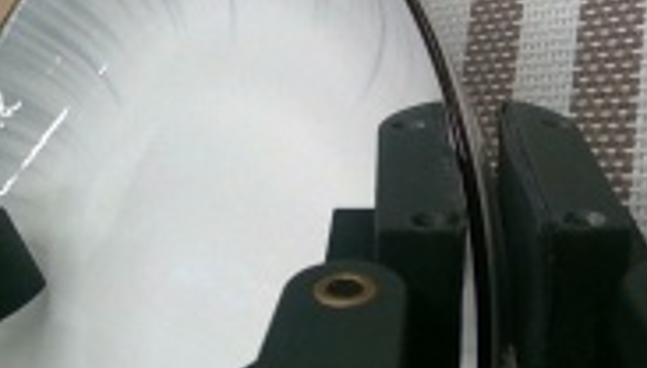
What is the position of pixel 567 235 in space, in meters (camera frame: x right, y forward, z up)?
(0.022, 0.069, -0.005)

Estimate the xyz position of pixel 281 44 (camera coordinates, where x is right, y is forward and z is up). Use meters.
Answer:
(-0.009, 0.164, 0.030)

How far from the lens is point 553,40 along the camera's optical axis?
0.123 meters

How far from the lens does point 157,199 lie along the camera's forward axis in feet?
0.618

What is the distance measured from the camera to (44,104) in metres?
0.206

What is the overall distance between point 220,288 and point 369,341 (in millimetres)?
109

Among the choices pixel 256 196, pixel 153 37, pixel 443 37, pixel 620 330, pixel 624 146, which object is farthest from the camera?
pixel 153 37

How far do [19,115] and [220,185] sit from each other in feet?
0.224

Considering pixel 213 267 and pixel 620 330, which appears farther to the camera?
pixel 213 267

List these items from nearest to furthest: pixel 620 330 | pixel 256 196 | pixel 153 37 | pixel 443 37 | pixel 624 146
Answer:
pixel 620 330, pixel 624 146, pixel 443 37, pixel 256 196, pixel 153 37

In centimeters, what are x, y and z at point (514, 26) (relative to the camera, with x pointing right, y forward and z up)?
(3.3, 13.0, 2.7)

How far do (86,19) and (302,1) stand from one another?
0.065m

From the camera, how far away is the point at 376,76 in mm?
135

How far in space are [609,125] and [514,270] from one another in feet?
0.142

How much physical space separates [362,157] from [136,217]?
78 mm

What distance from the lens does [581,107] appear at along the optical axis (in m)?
0.117

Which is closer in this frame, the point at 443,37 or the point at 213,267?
the point at 443,37

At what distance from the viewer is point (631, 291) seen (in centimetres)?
6.6

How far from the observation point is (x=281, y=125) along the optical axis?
6.41 inches

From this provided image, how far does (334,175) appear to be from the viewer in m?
0.142

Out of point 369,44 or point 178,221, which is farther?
point 178,221

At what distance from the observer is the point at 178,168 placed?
185 millimetres
